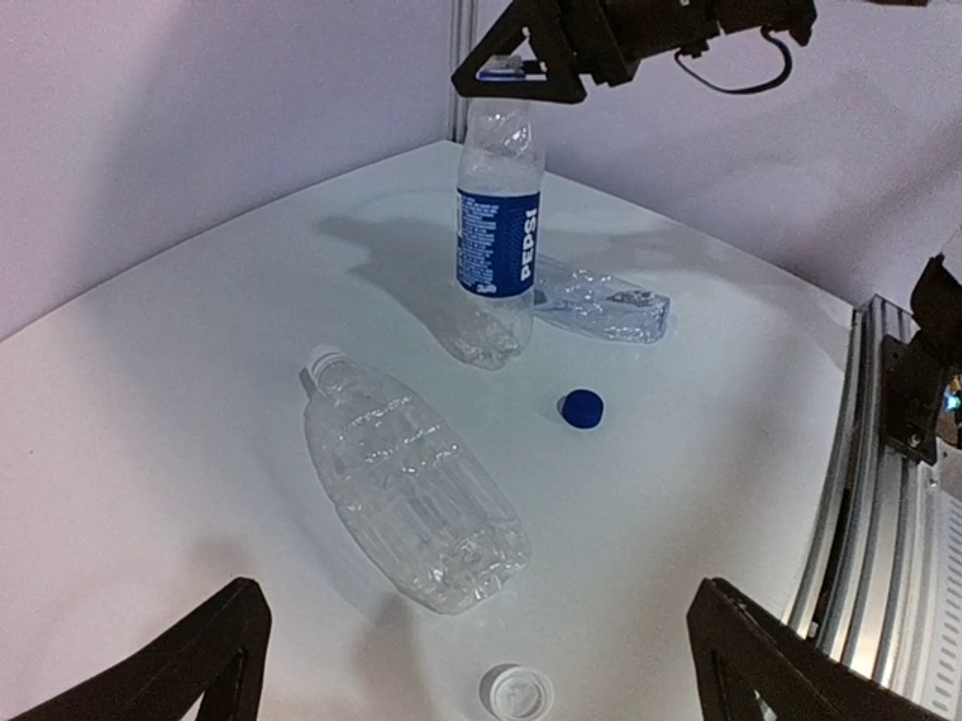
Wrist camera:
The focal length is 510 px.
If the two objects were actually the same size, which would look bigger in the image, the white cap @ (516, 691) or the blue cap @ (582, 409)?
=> the white cap
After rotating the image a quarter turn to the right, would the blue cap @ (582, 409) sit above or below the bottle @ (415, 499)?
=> below
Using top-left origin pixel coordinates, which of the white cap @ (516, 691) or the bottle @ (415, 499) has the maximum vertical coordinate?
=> the white cap
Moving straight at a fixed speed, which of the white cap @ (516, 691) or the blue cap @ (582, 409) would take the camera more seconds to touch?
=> the blue cap
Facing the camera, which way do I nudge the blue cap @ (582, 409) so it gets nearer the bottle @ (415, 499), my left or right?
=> right
